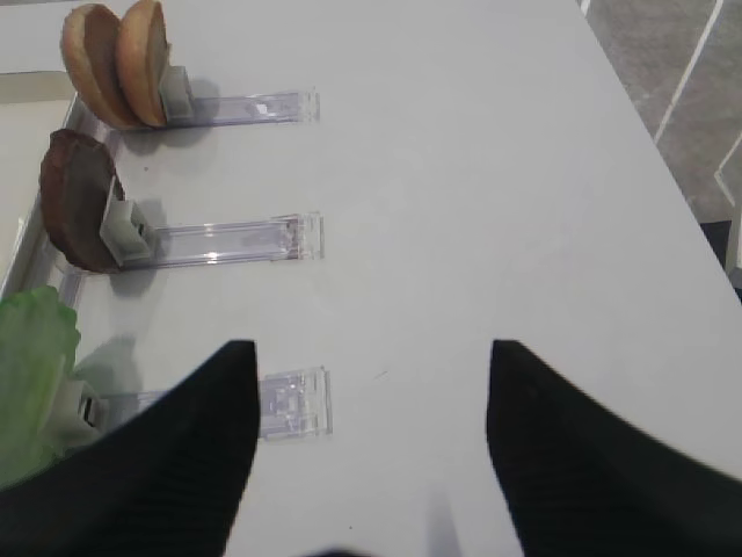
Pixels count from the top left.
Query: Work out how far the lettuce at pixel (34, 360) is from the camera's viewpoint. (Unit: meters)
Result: 0.285 metres.
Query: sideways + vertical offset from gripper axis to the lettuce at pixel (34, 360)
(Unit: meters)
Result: Left: 0.168 metres; down: 0.083 metres.
